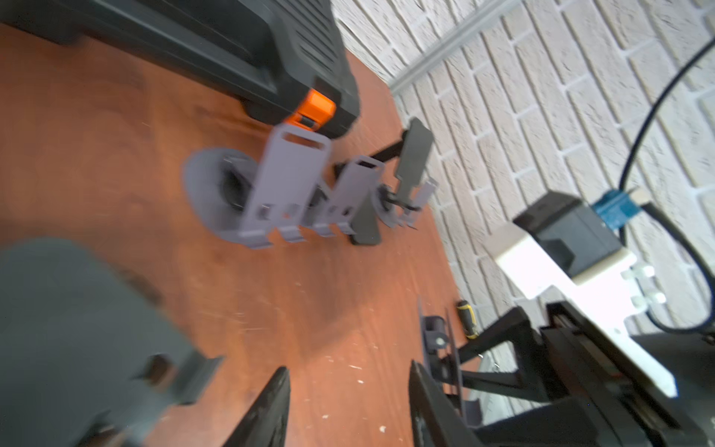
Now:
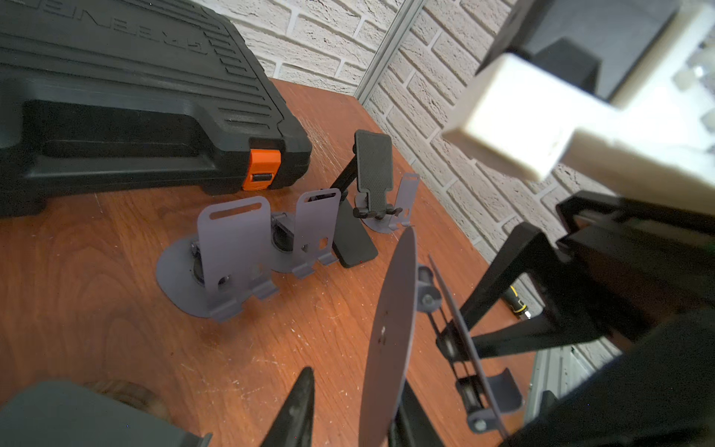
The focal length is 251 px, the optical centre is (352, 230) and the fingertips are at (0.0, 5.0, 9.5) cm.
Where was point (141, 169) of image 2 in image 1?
[202, 52]
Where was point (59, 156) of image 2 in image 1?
out of view
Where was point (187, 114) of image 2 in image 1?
[264, 20]
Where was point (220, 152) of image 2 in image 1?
[287, 76]
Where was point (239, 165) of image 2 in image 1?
[295, 98]
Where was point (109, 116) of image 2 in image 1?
out of view
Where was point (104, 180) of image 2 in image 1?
[162, 43]
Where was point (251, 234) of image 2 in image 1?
[307, 173]
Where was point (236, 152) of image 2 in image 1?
[300, 83]
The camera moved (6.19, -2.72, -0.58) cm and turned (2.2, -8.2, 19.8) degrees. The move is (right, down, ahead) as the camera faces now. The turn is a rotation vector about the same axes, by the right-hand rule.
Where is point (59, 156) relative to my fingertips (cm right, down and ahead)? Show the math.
Same point in image 1: out of view, so can't triangulate
Estimated depth ≈ 19.0 cm
Right of the camera ≈ -22.2 cm
Down from the camera ≈ -5.3 cm
Offset = (right, down, depth) - fingertips = (-22.2, -5.3, 19.0) - (0.0, 5.0, 9.5) = (-22.2, -10.3, 9.5) cm
If I closed now, would that point be between the fingertips? no
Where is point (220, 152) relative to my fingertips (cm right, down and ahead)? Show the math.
Same point in image 1: (287, 76)
Lens distortion: small
With the camera's turn undone = (287, 76) rotated by (-2.2, 8.2, -19.8) degrees = (281, 118)
Disparity in x = 281 - 220 = 61 px
Pixels from centre = 281 - 352 = -71 px
Depth = (focal length × move right - pixels from centre × move ahead) / disparity = (251 × 6.19 - (-71) × (-0.58)) / 61 = (1553.69 - 41.18) / 61 = 1512.51 / 61 = 24.8 cm
Right of the camera ≈ -13.0 cm
Down from the camera ≈ -7.2 cm
Offset = (right, down, depth) - fingertips = (-13.0, -7.2, 24.8) - (0.0, 5.0, 9.5) = (-13.0, -12.2, 15.3) cm
If I closed now, would that point be between the fingertips? no
